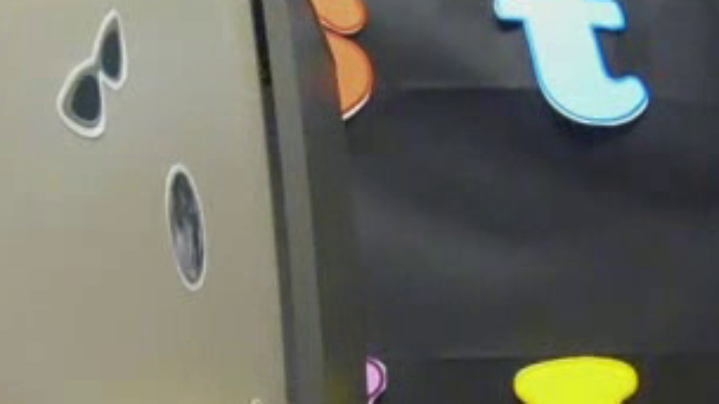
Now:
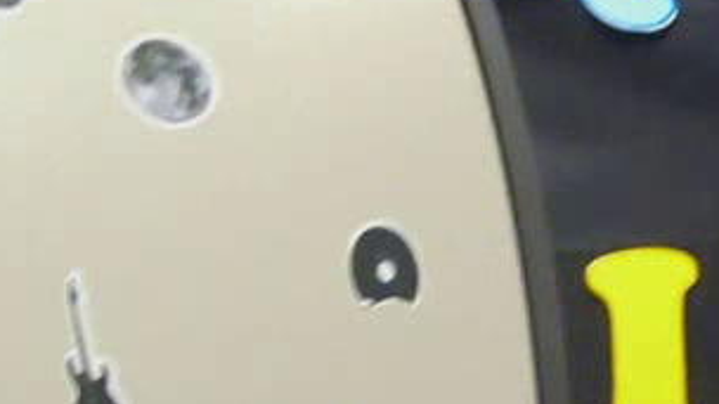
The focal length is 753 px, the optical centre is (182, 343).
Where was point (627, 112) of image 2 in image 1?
[589, 211]
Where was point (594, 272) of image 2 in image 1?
[524, 379]
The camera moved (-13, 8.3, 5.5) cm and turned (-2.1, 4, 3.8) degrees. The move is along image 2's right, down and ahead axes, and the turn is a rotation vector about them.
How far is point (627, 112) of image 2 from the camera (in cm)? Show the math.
Match in image 1: (589, 211)
Lens distortion: too large to triangulate
Depth by eye ≈ 74.4 cm
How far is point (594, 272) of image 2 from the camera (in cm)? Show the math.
Match in image 1: (524, 379)
Lens distortion: too large to triangulate
Depth by eye ≈ 75.8 cm
